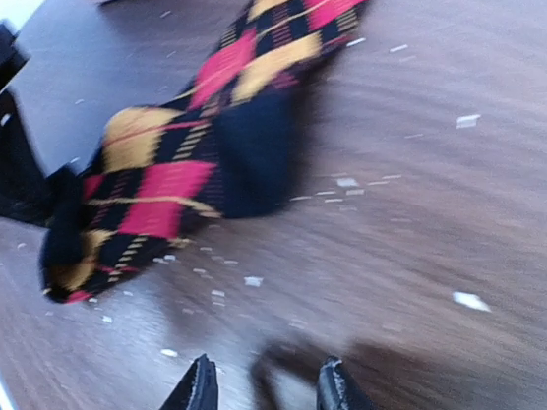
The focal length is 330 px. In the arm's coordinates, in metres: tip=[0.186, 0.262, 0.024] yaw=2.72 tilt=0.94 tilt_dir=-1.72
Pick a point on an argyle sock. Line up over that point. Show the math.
Argyle sock: pixel (200, 156)
Where the gripper would land: (282, 369)
Offset right in the image ≈ -0.030 m
Offset up in the image ≈ 0.086 m
Image right, in the arm's axes = (cos(yaw), sin(yaw)) = (cos(2.72), sin(2.72)) = (-0.912, 0.409)
Image up, in the arm's axes = (-sin(yaw), cos(yaw)) = (-0.409, -0.912)
Move = offset right × image right + offset up × image up = -0.030 × (-0.912, 0.409) + 0.086 × (-0.409, -0.912) = (-0.008, -0.091) m
New position = tip + move = (0.186, 0.262) + (-0.008, -0.091) = (0.178, 0.171) m
Length of the move = √((-0.008)² + (-0.091)²) = 0.091 m
Lined up to begin with (within 0.02 m)? 0.091 ≥ 0.02, so no
